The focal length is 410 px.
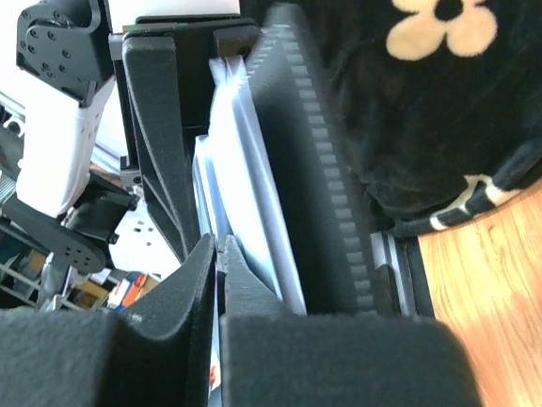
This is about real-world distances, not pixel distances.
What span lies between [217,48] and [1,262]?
4.98 m

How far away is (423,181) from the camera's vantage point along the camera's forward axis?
472 millimetres

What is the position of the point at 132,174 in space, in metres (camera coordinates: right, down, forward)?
(-0.081, -0.017, 0.230)

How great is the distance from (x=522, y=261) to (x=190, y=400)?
1.371 feet

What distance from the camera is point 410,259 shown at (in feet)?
1.75

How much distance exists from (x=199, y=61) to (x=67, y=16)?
0.13 meters

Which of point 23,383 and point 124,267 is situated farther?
point 124,267

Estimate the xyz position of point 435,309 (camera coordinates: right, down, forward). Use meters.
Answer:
(0.174, 0.113, 0.452)

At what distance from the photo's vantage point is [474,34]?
368mm

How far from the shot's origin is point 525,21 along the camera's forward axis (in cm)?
37.1

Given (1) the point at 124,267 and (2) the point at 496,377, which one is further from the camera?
(1) the point at 124,267

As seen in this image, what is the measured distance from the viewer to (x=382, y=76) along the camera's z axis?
1.302 feet

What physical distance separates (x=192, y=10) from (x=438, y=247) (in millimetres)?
422

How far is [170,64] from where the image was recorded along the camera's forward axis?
0.540ft

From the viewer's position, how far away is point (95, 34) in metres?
0.24

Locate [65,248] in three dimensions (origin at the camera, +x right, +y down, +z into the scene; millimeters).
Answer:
(-225, 49, 425)

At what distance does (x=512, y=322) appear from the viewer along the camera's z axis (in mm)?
375

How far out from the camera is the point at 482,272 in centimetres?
43.2

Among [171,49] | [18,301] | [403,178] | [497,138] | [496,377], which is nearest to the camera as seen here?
[171,49]

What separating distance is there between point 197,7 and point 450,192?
38.9cm

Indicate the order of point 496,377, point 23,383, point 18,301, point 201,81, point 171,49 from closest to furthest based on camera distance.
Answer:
point 23,383
point 171,49
point 201,81
point 496,377
point 18,301

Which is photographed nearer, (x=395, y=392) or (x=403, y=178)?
(x=395, y=392)

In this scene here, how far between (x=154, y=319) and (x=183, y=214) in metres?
0.11
